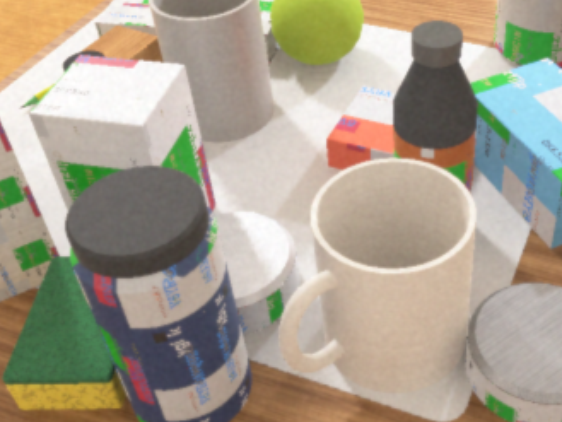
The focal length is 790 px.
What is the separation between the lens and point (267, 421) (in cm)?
46.0

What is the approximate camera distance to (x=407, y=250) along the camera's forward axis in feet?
1.636

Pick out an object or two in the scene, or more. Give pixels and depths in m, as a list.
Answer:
- can (540, 356): 0.425 m
- mug (388, 306): 0.407 m

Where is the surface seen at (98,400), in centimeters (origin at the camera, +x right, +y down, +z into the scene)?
(-10.3, 10.9, 47.2)

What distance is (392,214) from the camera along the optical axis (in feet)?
1.573

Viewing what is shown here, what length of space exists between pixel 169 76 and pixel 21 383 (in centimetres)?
20.0

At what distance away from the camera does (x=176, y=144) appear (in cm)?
51.8

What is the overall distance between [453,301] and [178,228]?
155mm

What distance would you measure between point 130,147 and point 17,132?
244 mm

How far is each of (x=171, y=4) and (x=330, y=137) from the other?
17.0 centimetres

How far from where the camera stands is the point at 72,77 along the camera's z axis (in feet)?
1.684

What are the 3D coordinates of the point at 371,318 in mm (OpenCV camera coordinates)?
(48, 57, 418)

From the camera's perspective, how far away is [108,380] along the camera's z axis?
45.8cm

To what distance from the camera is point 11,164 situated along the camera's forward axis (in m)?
0.493

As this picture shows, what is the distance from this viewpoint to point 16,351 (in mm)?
478
